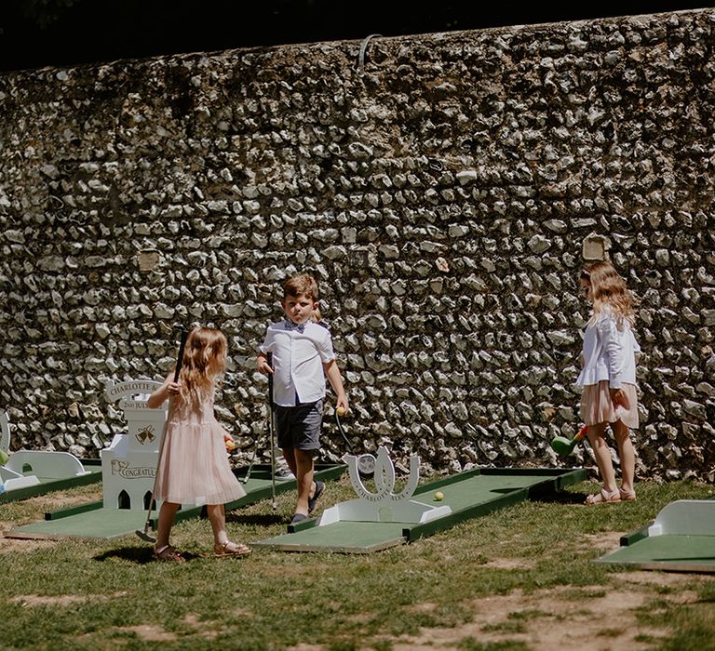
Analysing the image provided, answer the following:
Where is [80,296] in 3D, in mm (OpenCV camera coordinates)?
(-2438, -258, 11344)

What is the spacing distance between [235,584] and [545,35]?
5094 mm

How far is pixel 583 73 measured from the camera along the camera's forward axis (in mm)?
9633

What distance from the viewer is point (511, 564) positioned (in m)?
7.09

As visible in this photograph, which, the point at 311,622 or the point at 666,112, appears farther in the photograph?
the point at 666,112

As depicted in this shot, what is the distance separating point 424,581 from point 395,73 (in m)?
4.86

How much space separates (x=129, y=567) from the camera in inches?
288

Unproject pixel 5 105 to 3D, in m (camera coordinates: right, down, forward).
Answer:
(-3.20, -2.00, 11.69)

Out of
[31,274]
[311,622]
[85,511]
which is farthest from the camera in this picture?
[31,274]

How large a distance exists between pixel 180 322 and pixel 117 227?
3.34ft

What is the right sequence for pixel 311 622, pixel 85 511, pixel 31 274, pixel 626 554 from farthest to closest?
1. pixel 31 274
2. pixel 85 511
3. pixel 626 554
4. pixel 311 622

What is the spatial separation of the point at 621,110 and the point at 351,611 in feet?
16.3

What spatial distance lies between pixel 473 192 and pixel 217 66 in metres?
2.48

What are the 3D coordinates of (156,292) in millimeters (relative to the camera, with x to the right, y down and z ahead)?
(-1722, -284, 11062)

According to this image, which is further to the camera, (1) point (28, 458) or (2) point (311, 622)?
(1) point (28, 458)

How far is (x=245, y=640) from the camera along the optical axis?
563cm

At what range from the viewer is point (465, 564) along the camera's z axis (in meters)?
7.13

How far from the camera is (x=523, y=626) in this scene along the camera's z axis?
5699mm

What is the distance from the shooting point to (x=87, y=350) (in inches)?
448

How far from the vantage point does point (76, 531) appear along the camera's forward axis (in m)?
8.53

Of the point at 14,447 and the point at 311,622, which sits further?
the point at 14,447

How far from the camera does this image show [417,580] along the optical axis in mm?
6672

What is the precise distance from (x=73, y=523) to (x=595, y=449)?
3606 mm
